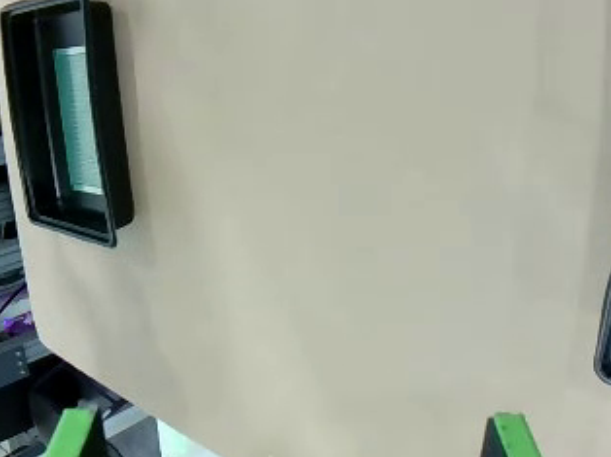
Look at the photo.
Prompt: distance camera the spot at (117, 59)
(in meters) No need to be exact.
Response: The camera is 0.48 m from the spot at (117, 59).

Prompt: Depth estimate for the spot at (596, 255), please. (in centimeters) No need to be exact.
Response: Around 29 cm.

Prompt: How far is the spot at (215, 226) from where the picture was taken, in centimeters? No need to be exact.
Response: Maybe 46 cm.

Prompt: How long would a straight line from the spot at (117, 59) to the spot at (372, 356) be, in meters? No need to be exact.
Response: About 0.28 m, straight-line.

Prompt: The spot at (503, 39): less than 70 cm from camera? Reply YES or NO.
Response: YES

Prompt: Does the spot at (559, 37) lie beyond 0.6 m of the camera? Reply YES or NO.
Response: NO

